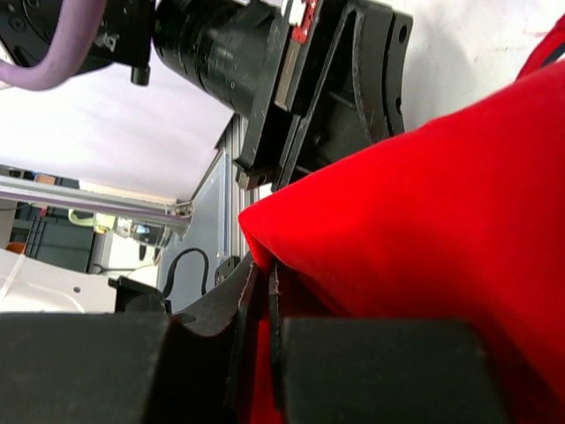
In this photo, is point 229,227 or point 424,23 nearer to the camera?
point 424,23

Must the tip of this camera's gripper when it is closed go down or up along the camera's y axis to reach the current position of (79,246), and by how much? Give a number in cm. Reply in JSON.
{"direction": "down", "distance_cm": 16.8}

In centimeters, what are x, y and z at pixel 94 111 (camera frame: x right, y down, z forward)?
(-27.0, -15.1, 48.9)

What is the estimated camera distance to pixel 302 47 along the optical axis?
146 mm

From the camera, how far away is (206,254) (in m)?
0.56

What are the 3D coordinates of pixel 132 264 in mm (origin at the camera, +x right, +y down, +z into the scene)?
(-841, 265, 1932)

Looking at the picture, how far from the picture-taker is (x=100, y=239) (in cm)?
216.8

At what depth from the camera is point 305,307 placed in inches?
3.37

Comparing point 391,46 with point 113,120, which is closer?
point 391,46

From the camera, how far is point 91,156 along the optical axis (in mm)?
575

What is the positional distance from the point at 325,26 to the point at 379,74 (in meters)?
0.03

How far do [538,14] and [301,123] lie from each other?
118mm

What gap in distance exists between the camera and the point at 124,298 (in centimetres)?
35.6

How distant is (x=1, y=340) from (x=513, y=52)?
21.0 cm

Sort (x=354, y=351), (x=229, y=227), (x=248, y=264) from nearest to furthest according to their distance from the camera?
(x=354, y=351) → (x=248, y=264) → (x=229, y=227)

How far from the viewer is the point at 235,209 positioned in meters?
0.49

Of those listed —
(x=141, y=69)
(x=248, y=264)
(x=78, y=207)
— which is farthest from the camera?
(x=78, y=207)

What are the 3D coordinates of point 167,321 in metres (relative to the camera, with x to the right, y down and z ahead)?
(-0.011, 0.010, 0.034)

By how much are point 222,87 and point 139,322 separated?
184 millimetres

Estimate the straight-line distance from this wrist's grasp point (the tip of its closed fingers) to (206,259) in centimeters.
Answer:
42.0

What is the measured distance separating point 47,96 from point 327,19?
1.532 ft

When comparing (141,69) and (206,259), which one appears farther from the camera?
(206,259)

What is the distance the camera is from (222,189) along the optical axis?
1.777 feet

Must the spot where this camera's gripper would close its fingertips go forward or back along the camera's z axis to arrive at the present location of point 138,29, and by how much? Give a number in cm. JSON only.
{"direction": "forward", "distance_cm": 3.1}

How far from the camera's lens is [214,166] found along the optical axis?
614 millimetres

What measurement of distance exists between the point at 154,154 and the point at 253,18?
0.45 m

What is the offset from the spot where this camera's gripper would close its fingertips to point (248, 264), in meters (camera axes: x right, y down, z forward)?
(-0.006, 0.000, -0.026)
